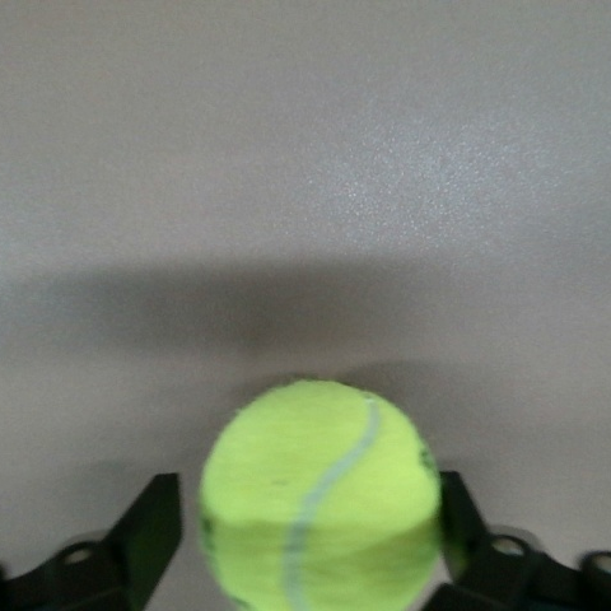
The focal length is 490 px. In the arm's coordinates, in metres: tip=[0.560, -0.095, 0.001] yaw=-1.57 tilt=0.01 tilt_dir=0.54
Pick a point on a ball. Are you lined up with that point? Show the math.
Ball: pixel (318, 490)
Where the gripper would land: (307, 486)
Gap right in the picture ≈ 0.006 m
Gap up in the picture ≈ 0.023 m
Picture right, in the arm's axes = (cos(yaw), sin(yaw)) = (cos(-1.57), sin(-1.57)) = (0.001, -1.000)
Picture up, in the arm's axes = (-sin(yaw), cos(yaw)) = (1.000, 0.001)
Move = gap right × picture right + gap up × picture up = 0.006 × (0.001, -1.000) + 0.023 × (1.000, 0.001) = (0.023, -0.006) m
Target = tip + move = (0.560, -0.095) + (0.023, -0.006) = (0.583, -0.101) m
Distance to move = √(0.023² + (-0.006)²) = 0.024 m
Lined up (within 0.02 m)? 0.024 ≥ 0.02, so no
